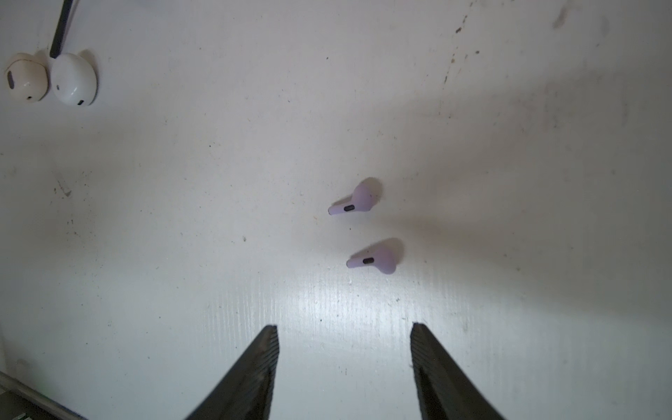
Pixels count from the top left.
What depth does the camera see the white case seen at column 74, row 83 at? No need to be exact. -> ~24 cm.
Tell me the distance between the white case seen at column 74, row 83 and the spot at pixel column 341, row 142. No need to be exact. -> ~30 cm.
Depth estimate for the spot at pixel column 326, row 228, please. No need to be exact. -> ~17 cm.
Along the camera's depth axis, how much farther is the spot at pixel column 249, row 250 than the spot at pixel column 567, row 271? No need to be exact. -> ~7 cm.
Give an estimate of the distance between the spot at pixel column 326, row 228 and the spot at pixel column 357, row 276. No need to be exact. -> ~4 cm.
